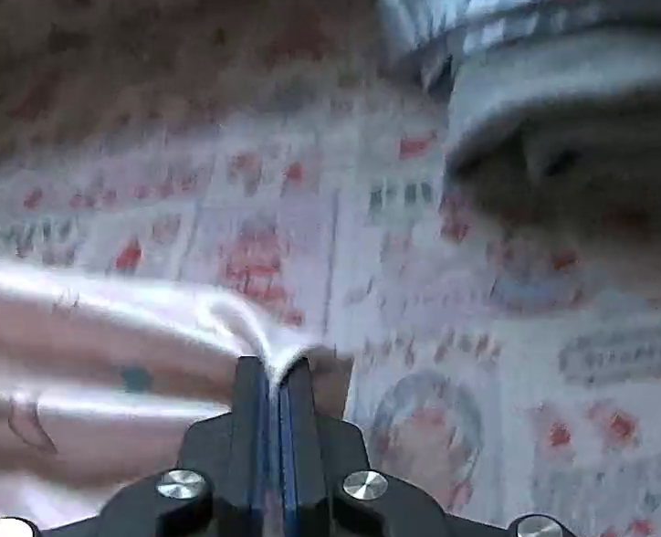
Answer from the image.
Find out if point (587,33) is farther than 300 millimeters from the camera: no
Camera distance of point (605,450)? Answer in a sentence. Measured from the camera, point (605,450) is 123 millimeters away.
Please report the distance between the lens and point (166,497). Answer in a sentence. From where the picture was taken, point (166,497) is about 74 millimeters away.
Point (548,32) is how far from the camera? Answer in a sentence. Measured from the camera, point (548,32) is 161 millimeters away.
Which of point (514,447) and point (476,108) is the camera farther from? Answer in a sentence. Comparing how far point (514,447) and point (476,108) are from the camera, the farther is point (476,108).
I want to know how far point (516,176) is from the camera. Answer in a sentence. By my estimate, point (516,176) is 169 millimeters from the camera.
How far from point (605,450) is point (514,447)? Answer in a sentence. Measured in 3D, the distance from point (514,447) to point (605,450) is 24 millimeters.
